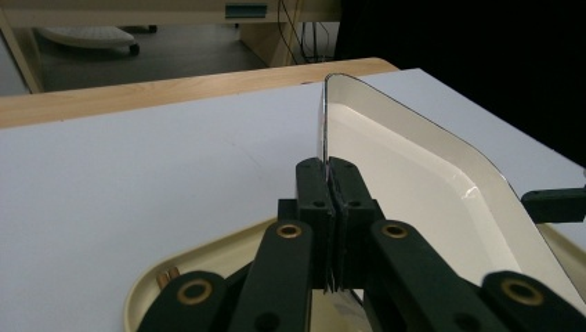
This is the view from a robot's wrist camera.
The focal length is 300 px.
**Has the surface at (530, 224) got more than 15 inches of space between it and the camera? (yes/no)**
no

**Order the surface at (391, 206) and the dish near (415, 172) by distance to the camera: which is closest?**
the surface at (391, 206)

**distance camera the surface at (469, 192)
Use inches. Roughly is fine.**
approx. 9 inches

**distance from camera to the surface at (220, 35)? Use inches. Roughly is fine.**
approx. 82 inches

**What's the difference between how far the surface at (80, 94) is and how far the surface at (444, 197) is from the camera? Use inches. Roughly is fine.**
approx. 6 inches

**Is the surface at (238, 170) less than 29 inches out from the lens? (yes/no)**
yes

